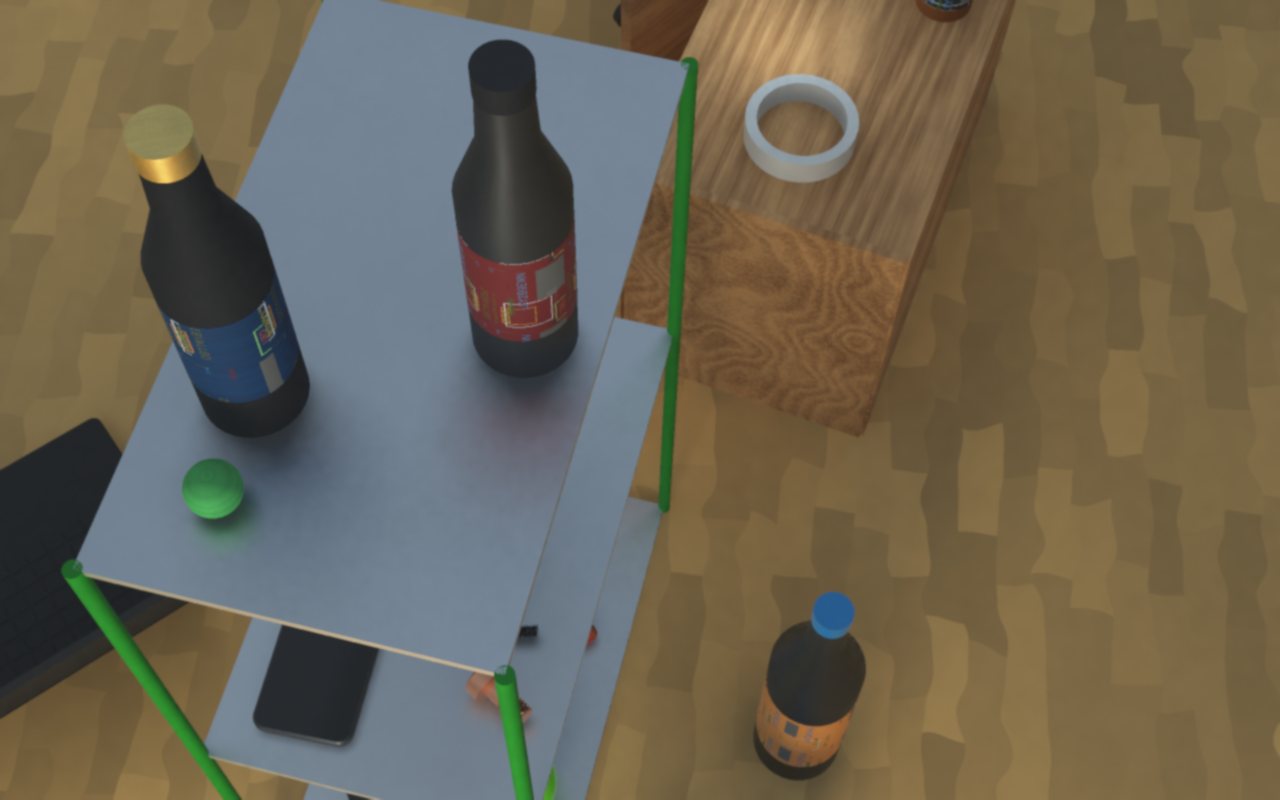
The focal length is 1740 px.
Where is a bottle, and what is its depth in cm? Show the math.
Pixel: (515, 221)
Opposite edges: (454, 211), (573, 205)
Size in the image = sqrt((573 - 454)^2 + (211 - 205)^2) = 119 px
Actual size ≈ 5.8 cm
Depth = focal length * actual size / size in the image = 1740 * 5.8 / 119 = 84.8 cm
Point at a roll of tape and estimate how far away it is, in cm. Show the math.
Pixel: (805, 93)
Opposite edges: (745, 121), (856, 135)
Size in the image = sqrt((856 - 745)^2 + (135 - 121)^2) = 112 px
Actual size ≈ 9.3 cm
Depth = focal length * actual size / size in the image = 1740 * 9.3 / 112 = 144.5 cm
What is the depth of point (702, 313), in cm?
158.8
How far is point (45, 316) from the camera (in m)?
1.73
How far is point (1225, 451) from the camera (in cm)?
167.2
